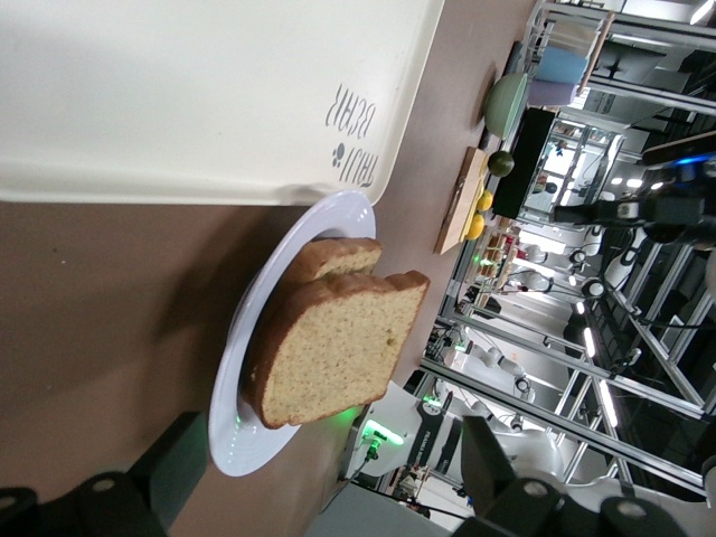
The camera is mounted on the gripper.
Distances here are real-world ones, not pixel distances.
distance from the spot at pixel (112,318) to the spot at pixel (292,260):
11.0 cm
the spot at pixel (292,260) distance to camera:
27.1 cm
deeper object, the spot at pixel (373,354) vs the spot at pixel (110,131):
The spot at pixel (373,354)
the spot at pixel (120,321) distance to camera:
19.2 cm
